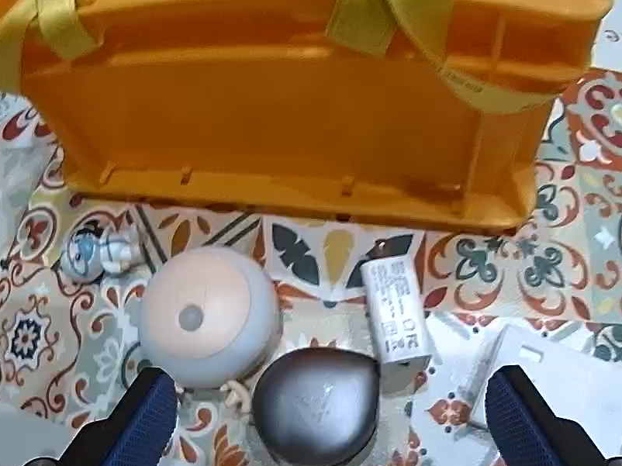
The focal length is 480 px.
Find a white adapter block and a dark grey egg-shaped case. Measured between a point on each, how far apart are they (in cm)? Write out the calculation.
White adapter block: at (398, 312), depth ≈ 19.8 cm
Dark grey egg-shaped case: at (316, 412), depth ≈ 19.0 cm
Offset across the image ≈ 5.3 cm
Depth offset = 19.8 - 19.0 = 0.8 cm
Straight-line distance = sqrt(offset across the image^2 + depth offset^2) = sqrt(5.3^2 + 0.8^2) = 5.4 cm
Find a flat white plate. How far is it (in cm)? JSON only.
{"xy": [564, 389], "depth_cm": 19.1}
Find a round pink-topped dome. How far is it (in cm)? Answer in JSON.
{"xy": [208, 315], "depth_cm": 20.9}
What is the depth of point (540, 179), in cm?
26.1
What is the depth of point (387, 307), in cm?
19.9
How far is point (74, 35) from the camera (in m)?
0.15
